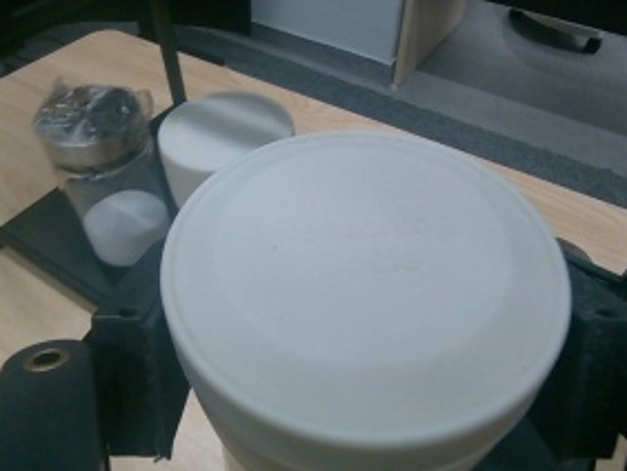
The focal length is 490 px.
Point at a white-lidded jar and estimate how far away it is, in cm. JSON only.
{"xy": [363, 296], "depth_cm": 7.2}
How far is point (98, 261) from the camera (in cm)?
36.1
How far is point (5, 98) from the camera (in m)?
0.544
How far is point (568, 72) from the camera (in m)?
1.819
